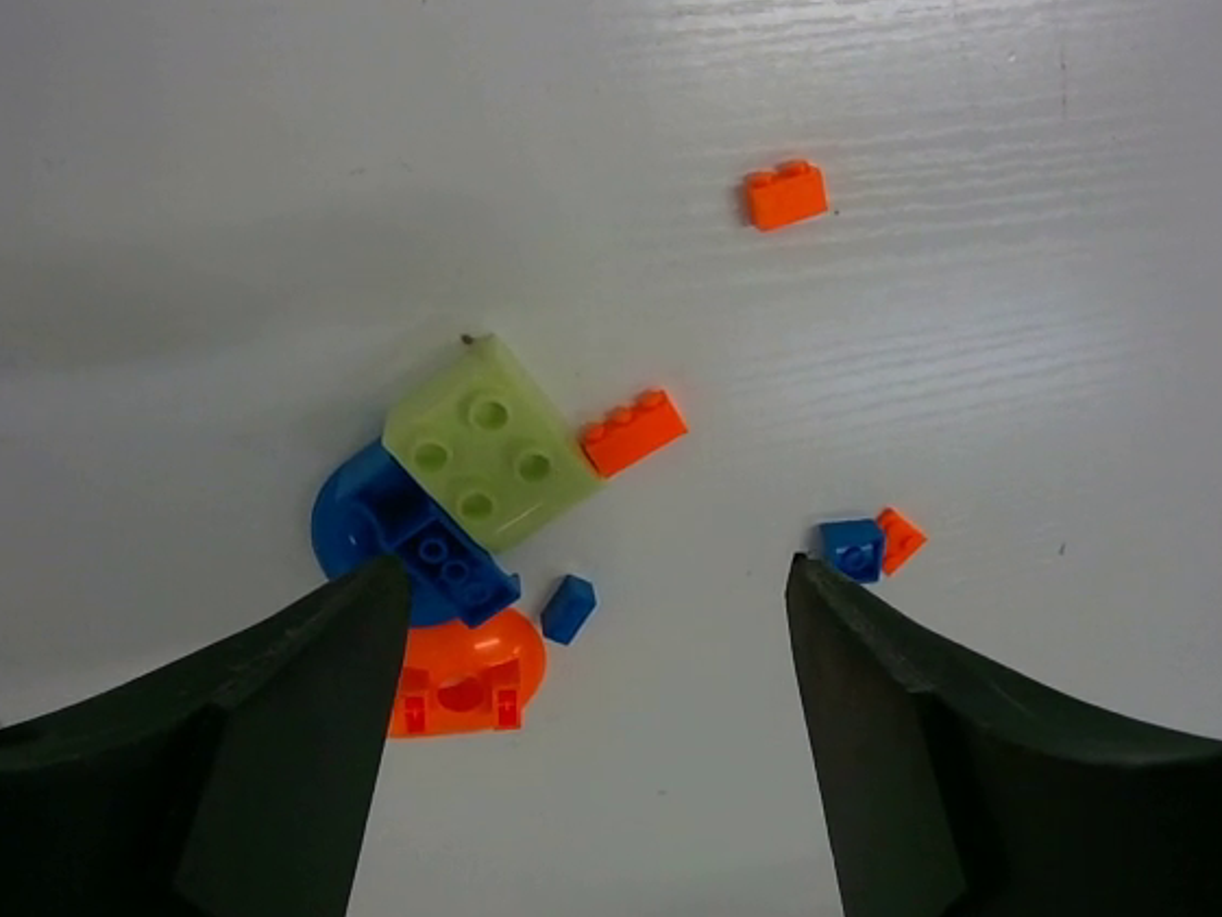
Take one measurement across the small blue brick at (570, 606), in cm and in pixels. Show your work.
Real size ≈ 1.8 cm
Edges: (549, 640), (586, 581)
Size in the image = √((586 − 549)² + (640 − 581)²) = 70 px
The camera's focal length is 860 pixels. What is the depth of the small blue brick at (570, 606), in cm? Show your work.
Depth = focal length × real size ÷ size in the image = 860 × 1.8 ÷ 70 = 22.1 cm
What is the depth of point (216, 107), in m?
0.17
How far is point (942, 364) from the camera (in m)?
0.22
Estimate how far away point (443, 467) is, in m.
0.19
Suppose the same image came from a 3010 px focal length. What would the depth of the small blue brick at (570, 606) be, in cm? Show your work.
Depth = focal length × real size ÷ size in the image = 3010 × 1.8 ÷ 70 = 77.4 cm
